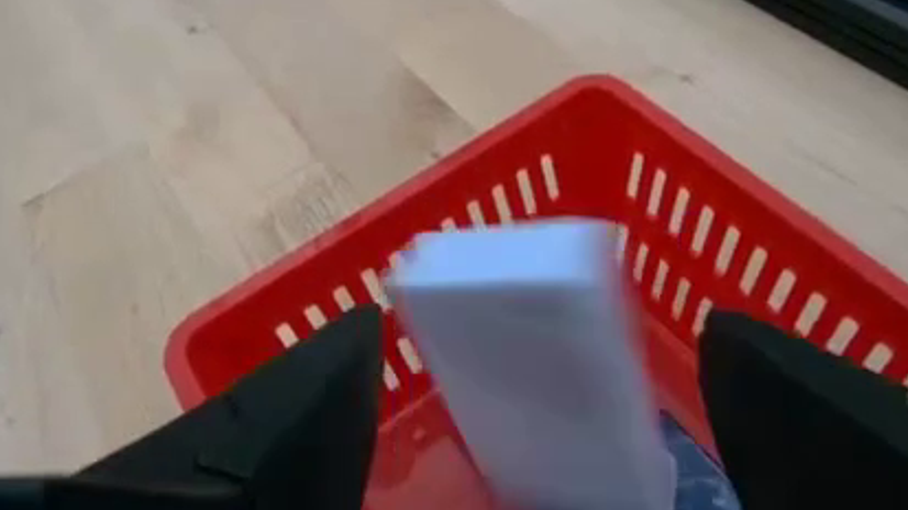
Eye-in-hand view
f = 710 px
Where is the white block at x=528, y=370 vertically relative to where my hand is pointing, in the wrist camera image, in cm? Count up as positive.

-0.5

